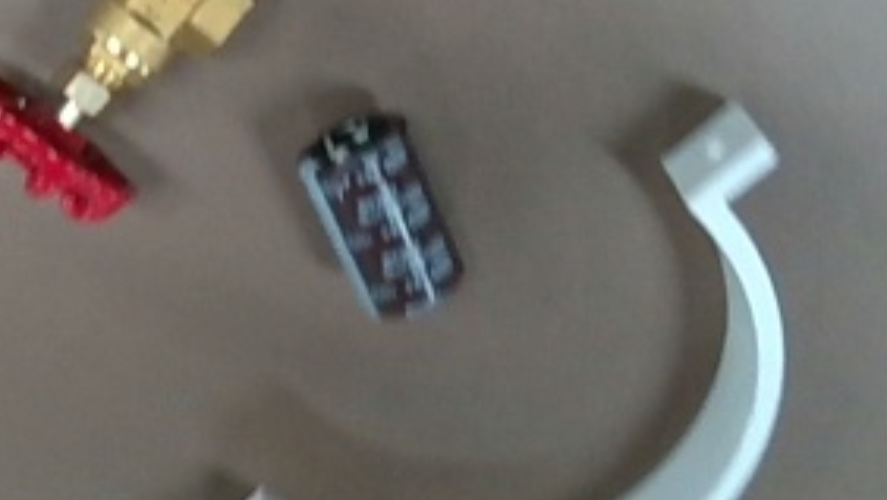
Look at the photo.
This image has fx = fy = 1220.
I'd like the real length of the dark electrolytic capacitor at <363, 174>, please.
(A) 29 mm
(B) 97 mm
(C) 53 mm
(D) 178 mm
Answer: (C)
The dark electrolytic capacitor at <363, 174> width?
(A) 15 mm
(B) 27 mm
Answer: (B)
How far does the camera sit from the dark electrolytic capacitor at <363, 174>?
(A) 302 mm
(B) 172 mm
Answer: (A)
